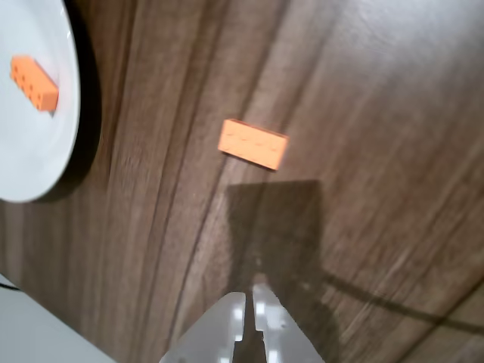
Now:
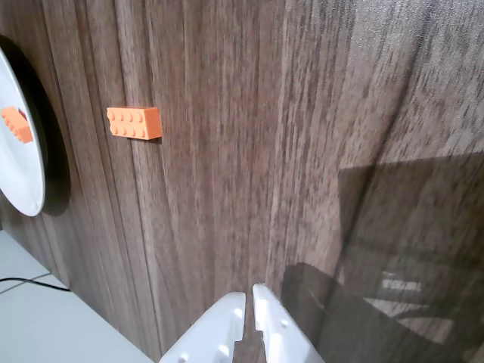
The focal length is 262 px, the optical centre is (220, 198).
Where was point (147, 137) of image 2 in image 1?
[273, 167]
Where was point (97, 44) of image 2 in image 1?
[226, 42]
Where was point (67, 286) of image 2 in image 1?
[16, 284]
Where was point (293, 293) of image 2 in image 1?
[383, 343]
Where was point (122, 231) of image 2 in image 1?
[159, 243]
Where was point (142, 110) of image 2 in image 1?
[285, 140]
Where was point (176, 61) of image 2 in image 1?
[343, 104]
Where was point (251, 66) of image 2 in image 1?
[437, 143]
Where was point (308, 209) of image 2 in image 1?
[438, 278]
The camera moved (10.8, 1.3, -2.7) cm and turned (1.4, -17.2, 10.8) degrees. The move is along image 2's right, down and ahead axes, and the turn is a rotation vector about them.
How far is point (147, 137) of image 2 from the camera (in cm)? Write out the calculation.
Same point in image 1: (273, 167)
Lens distortion: small
Without the rotation = (273, 167) rotated by (-1.4, 17.2, -10.8) degrees = (355, 152)
Parallax in x = 355 − 147 = 208 px
Pixels from centre = 355 − 220 = 135 px
Depth = (focal length × move right − pixels from centre × move ahead) ÷ parallax = (262 × 10.8 − 135 × (-2.7)) ÷ 208 = (2829.6 − (-364.5)) ÷ 208 = 3194.1 ÷ 208 = 15.4 cm
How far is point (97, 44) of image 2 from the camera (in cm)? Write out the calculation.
Same point in image 1: (226, 42)
Lens distortion: small
Without the rotation = (226, 42) rotated by (-1.4, 17.2, -10.8) degrees = (276, 39)
Parallax in x = 276 − 97 = 179 px
Pixels from centre = 276 − 220 = 56 px
Depth = (focal length × move right − pixels from centre × move ahead) ÷ parallax = (262 × 10.8 − 56 × (-2.7)) ÷ 179 = (2829.6 − (-151.2)) ÷ 179 = 2980.8 ÷ 179 = 16.7 cm
